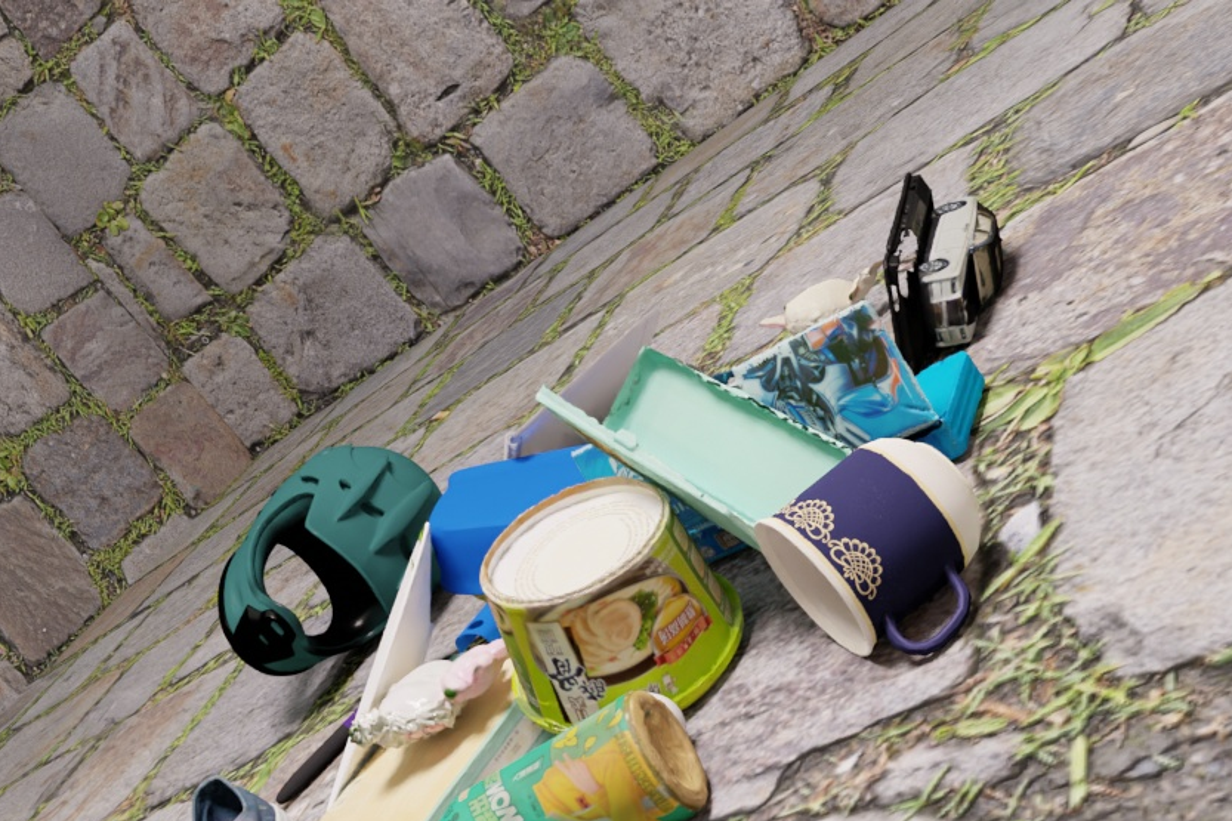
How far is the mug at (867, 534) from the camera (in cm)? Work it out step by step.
Endpoints: (755, 535), (981, 535)
Real size ≈ 11.3 cm
Size in pixels = 981 - 755 = 226 px
Focal length ≈ 1360 px
Distance from the camera = focal length × real size / size in pixels = 1360 × 11.3 / 226 = 68.0 cm
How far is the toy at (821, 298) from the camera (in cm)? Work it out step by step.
Endpoints: (762, 326), (881, 267)
Real size ≈ 11.0 cm
Size in pixels = √((881 - 762)² + (326 - 267)²) = 133 px
Distance from the camera = focal length × real size / size in pixels = 1360 × 11.0 / 133 = 112.5 cm
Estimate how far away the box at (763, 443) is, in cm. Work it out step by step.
Endpoints: (630, 470), (867, 305)
Real size ≈ 18.6 cm
Size in pixels = √((867 - 630)² + (470 - 305)²) = 289 px
Distance from the camera = focal length × real size / size in pixels = 1360 × 18.6 / 289 = 87.5 cm
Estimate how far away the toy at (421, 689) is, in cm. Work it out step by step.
Endpoints: (350, 734), (502, 665)
Real size ≈ 10.5 cm
Size in pixels = √((502 - 350)² + (734 - 665)²) = 167 px
Distance from the camera = focal length × real size / size in pixels = 1360 × 10.5 / 167 = 85.5 cm
